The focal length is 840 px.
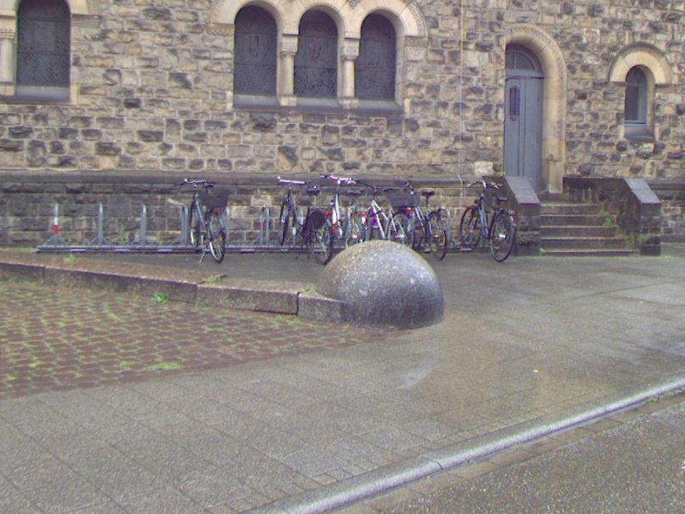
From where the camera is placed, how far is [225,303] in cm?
821

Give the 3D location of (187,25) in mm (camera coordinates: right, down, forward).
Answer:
(-2365, -3390, 12429)

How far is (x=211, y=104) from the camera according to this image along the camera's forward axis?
41.7 ft

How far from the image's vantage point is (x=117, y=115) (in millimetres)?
12282

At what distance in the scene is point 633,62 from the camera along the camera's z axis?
1610 centimetres

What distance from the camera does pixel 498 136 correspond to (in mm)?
14246

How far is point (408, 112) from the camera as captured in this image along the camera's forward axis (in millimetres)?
13722

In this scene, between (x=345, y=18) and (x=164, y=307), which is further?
(x=345, y=18)

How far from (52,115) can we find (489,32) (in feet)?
23.7

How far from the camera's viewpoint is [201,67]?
12571 millimetres

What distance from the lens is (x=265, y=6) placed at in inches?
518

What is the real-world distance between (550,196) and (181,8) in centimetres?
764

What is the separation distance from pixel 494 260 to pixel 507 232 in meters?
0.63

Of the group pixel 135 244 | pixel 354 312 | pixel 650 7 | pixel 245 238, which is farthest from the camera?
pixel 650 7

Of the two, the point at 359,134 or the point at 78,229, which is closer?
the point at 78,229

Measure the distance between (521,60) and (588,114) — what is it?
2107 millimetres

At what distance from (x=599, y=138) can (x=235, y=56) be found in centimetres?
727

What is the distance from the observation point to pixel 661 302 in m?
9.18

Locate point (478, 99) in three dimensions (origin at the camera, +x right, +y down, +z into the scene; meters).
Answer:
(2.29, -2.56, 14.04)

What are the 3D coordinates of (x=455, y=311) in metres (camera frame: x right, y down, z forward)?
(1.12, 0.51, 8.44)

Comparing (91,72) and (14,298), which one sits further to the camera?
(91,72)

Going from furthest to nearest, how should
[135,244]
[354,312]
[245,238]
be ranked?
1. [245,238]
2. [135,244]
3. [354,312]

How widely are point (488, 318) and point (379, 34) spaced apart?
7040mm
